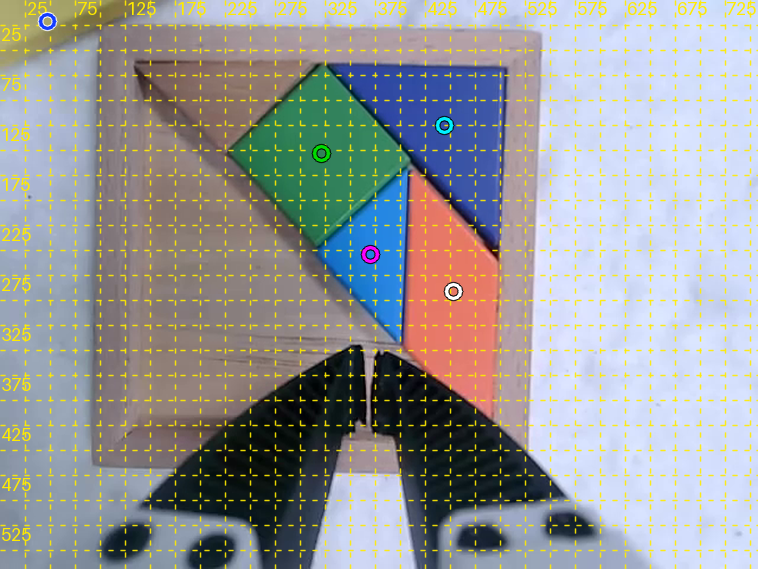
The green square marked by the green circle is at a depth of fourteen centimetres.
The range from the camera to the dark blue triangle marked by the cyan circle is fourteen centimetres.
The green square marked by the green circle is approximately three centimetres in width.
